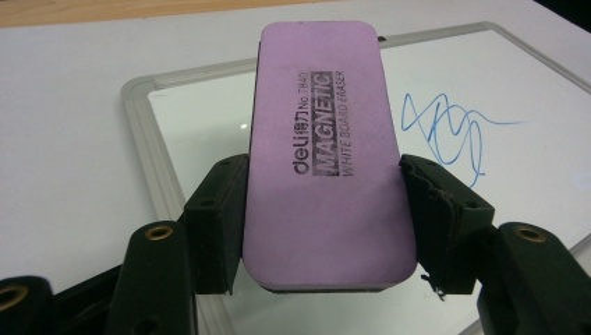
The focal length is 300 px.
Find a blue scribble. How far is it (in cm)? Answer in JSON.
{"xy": [438, 123], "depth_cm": 25.6}
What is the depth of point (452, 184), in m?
0.08
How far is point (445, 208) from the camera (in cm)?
7.0
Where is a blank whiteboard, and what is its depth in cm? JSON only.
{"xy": [491, 113], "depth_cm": 27.7}
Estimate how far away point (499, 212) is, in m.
0.21
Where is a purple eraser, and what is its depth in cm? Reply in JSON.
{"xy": [329, 237], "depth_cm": 8.2}
